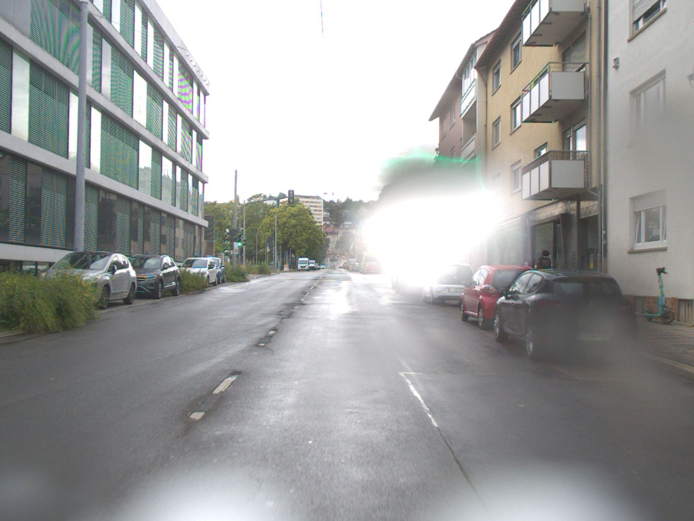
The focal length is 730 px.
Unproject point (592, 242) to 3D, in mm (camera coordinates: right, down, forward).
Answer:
(8251, -571, 24309)

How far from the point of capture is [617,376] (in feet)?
35.3

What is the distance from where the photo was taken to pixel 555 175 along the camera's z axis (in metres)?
22.7

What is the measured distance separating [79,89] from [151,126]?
43.2 feet

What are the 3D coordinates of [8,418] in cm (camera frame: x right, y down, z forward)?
(-327, 145, 707)

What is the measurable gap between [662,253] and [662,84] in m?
4.02

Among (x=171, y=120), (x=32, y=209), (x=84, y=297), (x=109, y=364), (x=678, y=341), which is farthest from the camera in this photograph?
(x=171, y=120)

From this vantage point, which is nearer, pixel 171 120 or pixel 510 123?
pixel 510 123

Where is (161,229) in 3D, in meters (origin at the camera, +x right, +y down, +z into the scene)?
(-12.03, -1.91, 47.21)

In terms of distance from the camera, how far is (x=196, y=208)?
58.4m

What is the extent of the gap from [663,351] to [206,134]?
52.6m

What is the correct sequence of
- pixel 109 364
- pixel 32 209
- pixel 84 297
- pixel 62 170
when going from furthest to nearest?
pixel 62 170 → pixel 32 209 → pixel 84 297 → pixel 109 364

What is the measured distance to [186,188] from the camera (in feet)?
179

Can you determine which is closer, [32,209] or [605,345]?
[605,345]

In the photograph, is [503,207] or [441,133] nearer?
[503,207]

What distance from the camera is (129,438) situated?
6.33 m

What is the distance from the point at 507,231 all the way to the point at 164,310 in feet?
56.9

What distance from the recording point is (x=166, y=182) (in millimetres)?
48284

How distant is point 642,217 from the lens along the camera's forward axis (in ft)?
64.0

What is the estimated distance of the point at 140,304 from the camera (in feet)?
81.3

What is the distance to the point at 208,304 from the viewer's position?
24901mm

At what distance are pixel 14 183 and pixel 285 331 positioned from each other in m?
15.3

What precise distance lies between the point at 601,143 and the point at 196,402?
57.6 feet
